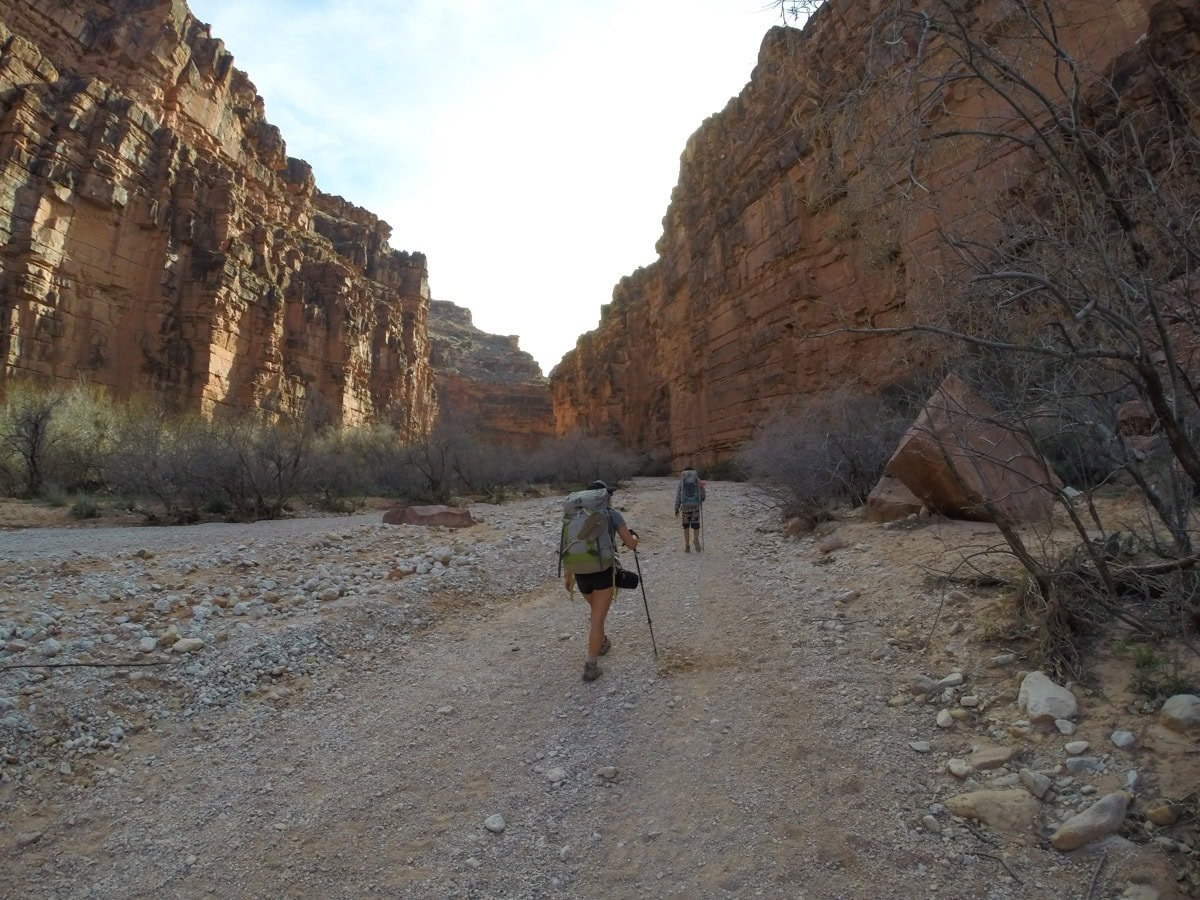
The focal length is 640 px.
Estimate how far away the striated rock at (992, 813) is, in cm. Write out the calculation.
Opposite edges: (947, 808), (1040, 808)
Physical size ≈ 38.1 cm
Apparent size = 1040 - 947 = 93 px
Depth = focal length * physical size / apparent size = 640 * 38.1 / 93 = 262.2 cm
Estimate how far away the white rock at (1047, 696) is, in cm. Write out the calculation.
Opposite edges: (1017, 701), (1077, 701)
Physical size ≈ 30.0 cm
Apparent size = 1077 - 1017 = 60 px
Depth = focal length * physical size / apparent size = 640 * 30.0 / 60 = 320.0 cm
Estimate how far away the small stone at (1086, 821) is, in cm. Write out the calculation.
Opposite edges: (1052, 846), (1130, 796)
Physical size ≈ 34.7 cm
Apparent size = sqrt((1130 - 1052)^2 + (846 - 796)^2) = 93 px
Depth = focal length * physical size / apparent size = 640 * 34.7 / 93 = 238.8 cm
